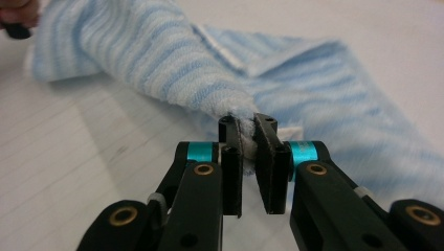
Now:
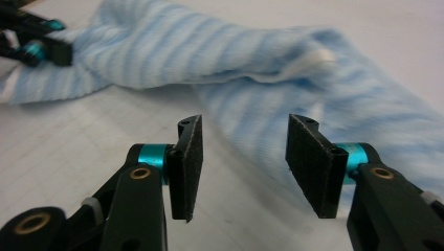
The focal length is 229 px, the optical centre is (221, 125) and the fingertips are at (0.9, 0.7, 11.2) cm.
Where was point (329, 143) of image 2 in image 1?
[277, 141]
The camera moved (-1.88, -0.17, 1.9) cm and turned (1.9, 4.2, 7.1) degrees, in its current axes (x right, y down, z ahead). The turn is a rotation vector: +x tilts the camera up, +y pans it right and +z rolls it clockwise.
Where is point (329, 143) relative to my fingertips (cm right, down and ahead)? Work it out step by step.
Same point in image 1: (277, 141)
Lens distortion: small
Corrected for the turn = (277, 141) rotated by (-1.9, -4.2, -7.1) degrees = (262, 142)
Parallax in x = 262 − 329 = -67 px
Pixels from centre = 262 − 221 = 41 px
Depth = (focal length × move right − pixels from centre × move ahead) / parallax = (229 × (-1.88) − 41 × 1.9) / (-67) = (-430.52 − 77.9) / (-67) = -508.42 / (-67) = 7.6 cm
Right of the camera = (x − centre x) × depth / focal length = (329 − 221) × 7.6 / 229 = 3.6 cm
Down from the camera = (y − centre y) × depth / focal length = (143 − 125) × 7.6 / 229 = 0.6 cm
Offset = (right, down, depth) − fingertips = (3.6, 0.6, 7.6) − (0.9, 0.7, 11.2) = (2.7, -0.1, -3.6) cm
Between the fingers? maybe
